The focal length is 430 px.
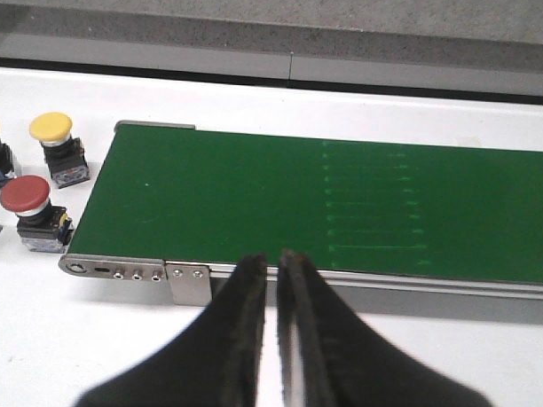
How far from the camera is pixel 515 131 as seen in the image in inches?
21.75

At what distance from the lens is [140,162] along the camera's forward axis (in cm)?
40.0

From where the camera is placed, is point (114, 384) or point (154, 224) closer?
point (114, 384)

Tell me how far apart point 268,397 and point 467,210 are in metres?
0.228

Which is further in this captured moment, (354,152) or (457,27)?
(457,27)

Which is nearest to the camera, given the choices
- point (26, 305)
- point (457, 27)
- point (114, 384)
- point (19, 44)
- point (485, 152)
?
point (114, 384)

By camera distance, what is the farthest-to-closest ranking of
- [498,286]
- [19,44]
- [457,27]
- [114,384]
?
1. [19,44]
2. [457,27]
3. [498,286]
4. [114,384]

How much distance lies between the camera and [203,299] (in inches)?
15.03

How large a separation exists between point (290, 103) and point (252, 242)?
273mm

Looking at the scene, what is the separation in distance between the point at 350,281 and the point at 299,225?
0.061 m

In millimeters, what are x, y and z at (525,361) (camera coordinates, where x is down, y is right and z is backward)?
(133, 214, -375)

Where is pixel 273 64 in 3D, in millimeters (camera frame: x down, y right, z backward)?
(-183, 3, -564)

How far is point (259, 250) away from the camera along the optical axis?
1.148 ft

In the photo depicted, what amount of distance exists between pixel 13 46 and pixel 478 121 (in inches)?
24.12

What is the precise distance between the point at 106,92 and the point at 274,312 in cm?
36.2

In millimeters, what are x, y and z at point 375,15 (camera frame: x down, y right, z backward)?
(-234, 129, -532)

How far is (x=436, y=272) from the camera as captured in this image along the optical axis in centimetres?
34.4

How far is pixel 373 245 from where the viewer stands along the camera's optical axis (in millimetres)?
356

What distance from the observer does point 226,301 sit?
0.089m

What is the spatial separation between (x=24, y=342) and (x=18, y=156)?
0.220 m

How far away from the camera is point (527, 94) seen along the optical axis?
1.912ft

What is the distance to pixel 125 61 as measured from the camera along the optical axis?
0.575m

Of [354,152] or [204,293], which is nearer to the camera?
[204,293]
